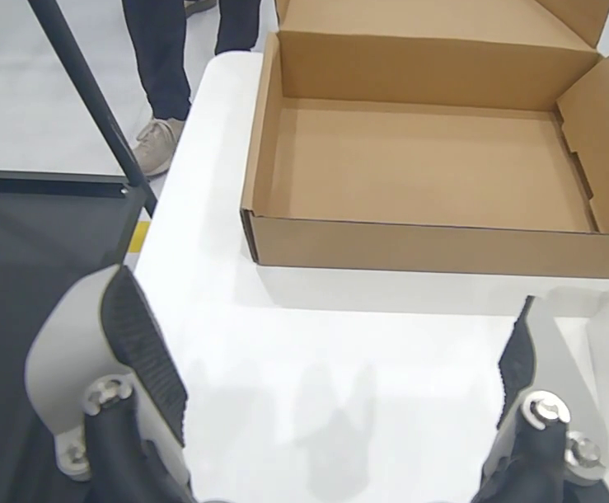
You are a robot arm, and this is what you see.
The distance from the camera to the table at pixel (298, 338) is 10.8 in.
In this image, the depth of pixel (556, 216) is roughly 13.5 in.
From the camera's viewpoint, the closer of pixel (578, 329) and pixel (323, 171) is pixel (578, 329).
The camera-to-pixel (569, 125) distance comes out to 15.2 in.
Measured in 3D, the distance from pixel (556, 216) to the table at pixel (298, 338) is 10.0 in.
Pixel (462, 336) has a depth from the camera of 10.9 in.
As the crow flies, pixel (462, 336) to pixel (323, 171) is 7.2 in.
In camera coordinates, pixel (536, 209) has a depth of 13.6 in.
